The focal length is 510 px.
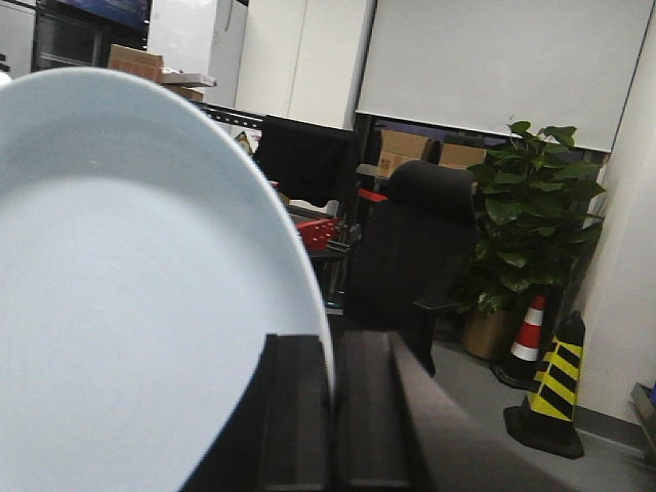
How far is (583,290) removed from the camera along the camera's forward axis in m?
2.792

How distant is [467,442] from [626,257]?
2.592m

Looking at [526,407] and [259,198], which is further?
[526,407]

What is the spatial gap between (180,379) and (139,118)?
0.079 m

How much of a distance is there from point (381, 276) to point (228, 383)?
194.5 centimetres

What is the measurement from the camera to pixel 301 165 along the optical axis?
2.374 m

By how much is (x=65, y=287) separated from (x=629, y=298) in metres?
2.585

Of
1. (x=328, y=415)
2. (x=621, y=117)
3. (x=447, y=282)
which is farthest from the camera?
(x=621, y=117)

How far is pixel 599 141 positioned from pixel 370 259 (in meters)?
1.665

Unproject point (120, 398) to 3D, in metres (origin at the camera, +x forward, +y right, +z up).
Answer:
(0.162, -0.062, -0.052)

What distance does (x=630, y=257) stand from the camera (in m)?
2.324

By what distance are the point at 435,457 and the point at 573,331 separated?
8.009 feet

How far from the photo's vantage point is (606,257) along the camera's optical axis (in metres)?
2.510

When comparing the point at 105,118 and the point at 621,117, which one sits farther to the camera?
the point at 621,117

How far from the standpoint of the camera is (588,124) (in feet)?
9.701

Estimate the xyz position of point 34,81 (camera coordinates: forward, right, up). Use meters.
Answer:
(0.166, -0.090, 0.045)

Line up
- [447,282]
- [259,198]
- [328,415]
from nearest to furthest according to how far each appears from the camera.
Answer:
[328,415] < [259,198] < [447,282]

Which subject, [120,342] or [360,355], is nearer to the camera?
[360,355]

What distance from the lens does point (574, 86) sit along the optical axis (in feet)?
9.739

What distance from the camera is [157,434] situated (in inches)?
6.17

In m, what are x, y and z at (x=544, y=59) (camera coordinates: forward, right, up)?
(3.011, 1.223, 0.944)

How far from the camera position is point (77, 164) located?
17.6 cm

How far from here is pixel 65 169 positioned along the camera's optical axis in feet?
0.583
